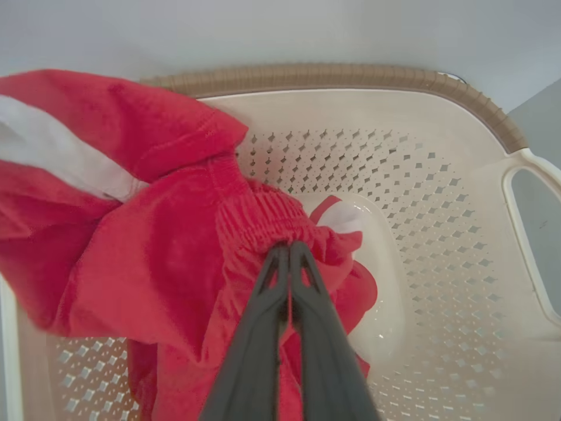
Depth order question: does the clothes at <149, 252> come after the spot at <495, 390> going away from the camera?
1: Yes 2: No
2

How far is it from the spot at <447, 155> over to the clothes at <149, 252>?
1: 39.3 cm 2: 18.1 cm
2

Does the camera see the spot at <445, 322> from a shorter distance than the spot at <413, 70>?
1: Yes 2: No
2

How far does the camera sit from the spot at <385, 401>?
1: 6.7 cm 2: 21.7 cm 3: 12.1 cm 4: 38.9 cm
2

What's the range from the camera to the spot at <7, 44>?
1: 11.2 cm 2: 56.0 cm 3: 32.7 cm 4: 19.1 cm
1

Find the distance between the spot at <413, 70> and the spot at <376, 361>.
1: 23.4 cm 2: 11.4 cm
1

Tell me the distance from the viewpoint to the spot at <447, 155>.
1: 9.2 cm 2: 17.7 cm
2

